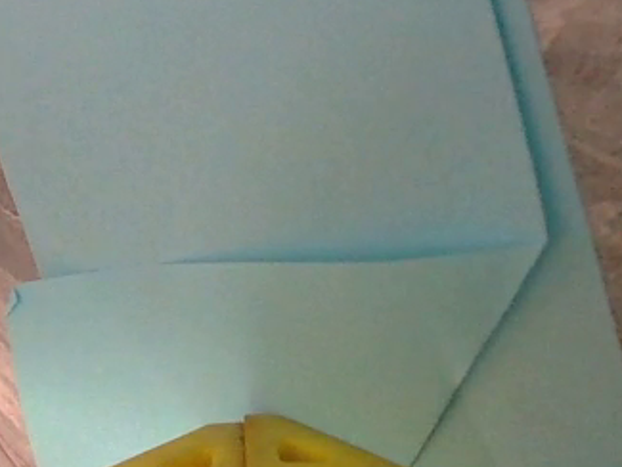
quick q: the spot at pixel (460, 416) farther from cam than the spot at pixel (58, 406)?
Options: No | Yes
No
Measure the straight-line distance from the spot at pixel (467, 37) to the spot at pixel (58, 406).
Options: 19.4 cm | 11.8 cm | 7.1 cm | 4.3 cm
11.8 cm
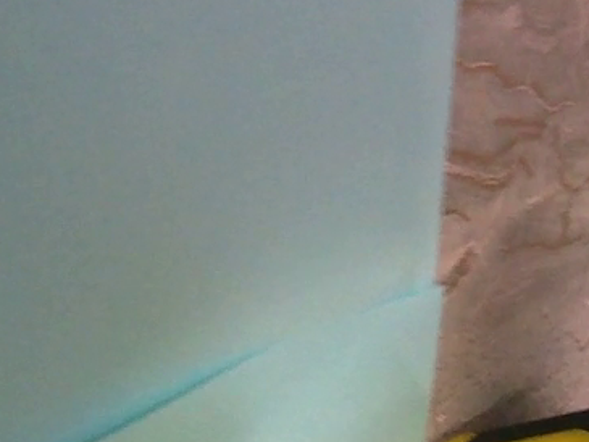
quick q: the spot at pixel (226, 368) farther from cam than the spot at pixel (4, 404)?
Options: Yes | No
Yes
Measure the straight-line distance from the spot at pixel (560, 418) to the spot at pixel (433, 92).
Options: 7.9 cm | 11.2 cm | 16.0 cm
7.9 cm
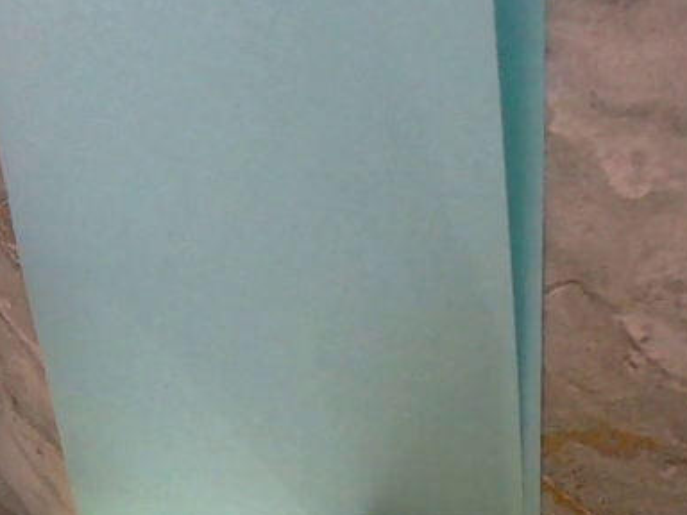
quick q: the spot at pixel (254, 206) farther from cam than the spot at pixel (494, 45)?
Options: No | Yes
Yes
Measure the straight-line distance from the spot at pixel (405, 126) to the spot at pixel (494, 45).
1.3 cm
